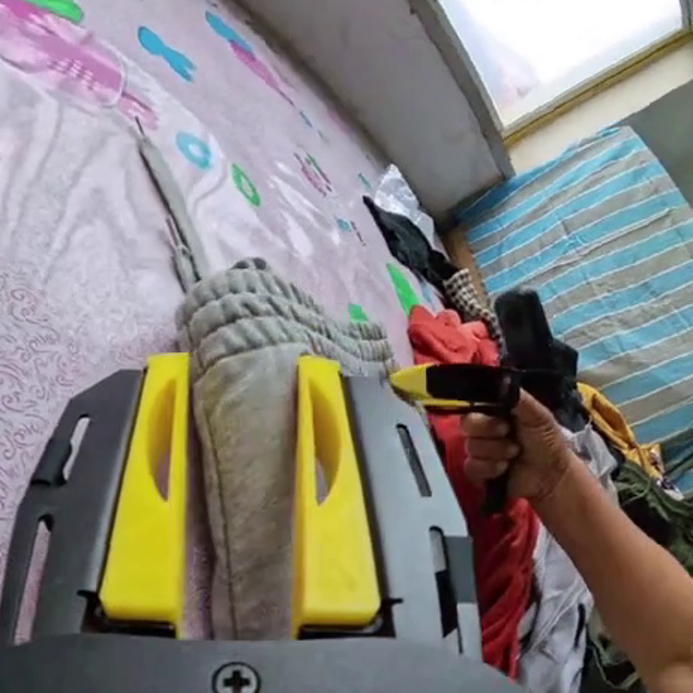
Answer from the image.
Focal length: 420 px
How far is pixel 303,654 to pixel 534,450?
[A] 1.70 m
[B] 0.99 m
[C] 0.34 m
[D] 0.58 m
C

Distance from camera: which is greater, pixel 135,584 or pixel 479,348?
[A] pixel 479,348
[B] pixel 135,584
A

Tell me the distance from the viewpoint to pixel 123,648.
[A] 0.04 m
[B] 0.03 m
A

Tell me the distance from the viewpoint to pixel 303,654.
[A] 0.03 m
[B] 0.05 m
B

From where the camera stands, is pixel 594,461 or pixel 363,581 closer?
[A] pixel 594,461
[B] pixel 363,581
B

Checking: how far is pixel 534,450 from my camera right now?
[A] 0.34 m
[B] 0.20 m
A

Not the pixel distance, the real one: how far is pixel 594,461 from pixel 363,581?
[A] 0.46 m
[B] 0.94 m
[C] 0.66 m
C

